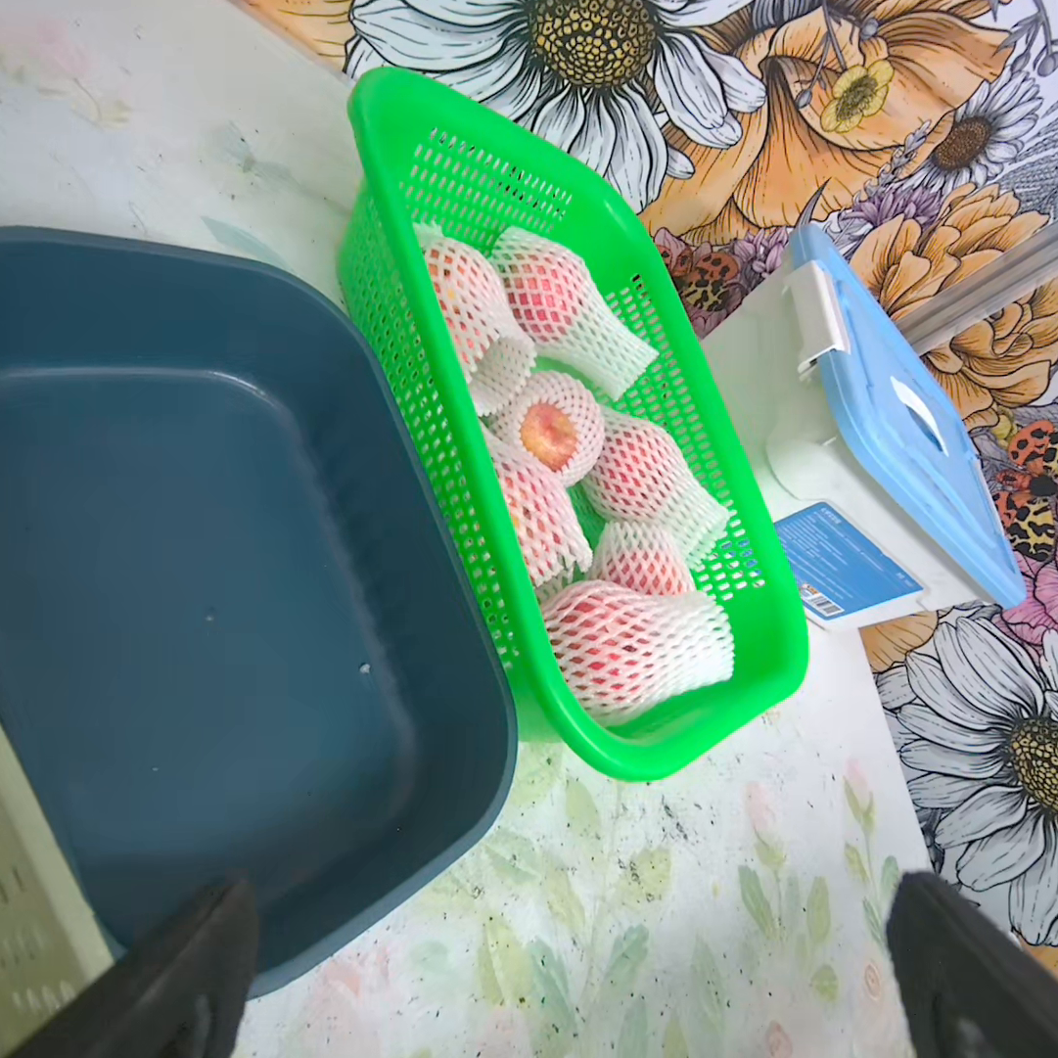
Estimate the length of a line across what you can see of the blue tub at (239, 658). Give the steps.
Physical size ~ 24.2 cm
Opposite edges: (64, 232), (351, 937)
Apparent size = sqrt((351 - 64)**2 + (937 - 232)**2) = 761 px
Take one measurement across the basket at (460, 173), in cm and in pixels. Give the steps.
Physical size ~ 37.0 cm
Opposite edges: (421, 76), (699, 755)
Apparent size = sqrt((699 - 421)**2 + (755 - 76)**2) = 734 px
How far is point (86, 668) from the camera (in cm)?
23.8
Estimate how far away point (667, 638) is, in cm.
33.4
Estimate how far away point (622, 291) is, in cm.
52.2
